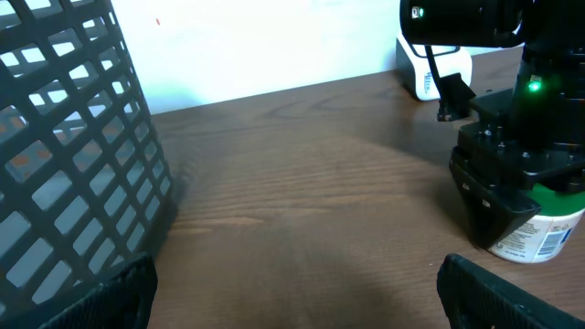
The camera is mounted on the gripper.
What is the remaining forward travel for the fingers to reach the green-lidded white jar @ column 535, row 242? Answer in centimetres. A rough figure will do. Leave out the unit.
10
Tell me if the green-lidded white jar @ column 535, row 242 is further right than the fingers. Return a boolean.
true
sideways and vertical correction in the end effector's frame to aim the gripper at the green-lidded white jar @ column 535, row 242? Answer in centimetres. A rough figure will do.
18 right, 8 down
